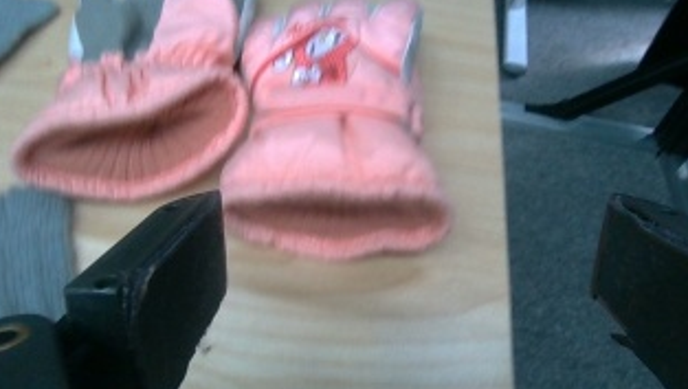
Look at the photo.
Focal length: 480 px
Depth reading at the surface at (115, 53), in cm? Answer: Around 24.2 cm.
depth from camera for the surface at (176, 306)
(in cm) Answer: Around 7.7 cm.
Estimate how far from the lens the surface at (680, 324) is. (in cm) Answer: Around 7.0 cm.
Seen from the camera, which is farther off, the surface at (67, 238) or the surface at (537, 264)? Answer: The surface at (537, 264).
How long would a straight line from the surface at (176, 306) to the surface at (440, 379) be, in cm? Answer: Around 13.7 cm.
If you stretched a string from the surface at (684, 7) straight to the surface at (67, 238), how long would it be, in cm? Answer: Around 126.6 cm.
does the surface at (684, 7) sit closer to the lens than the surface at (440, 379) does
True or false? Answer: False.
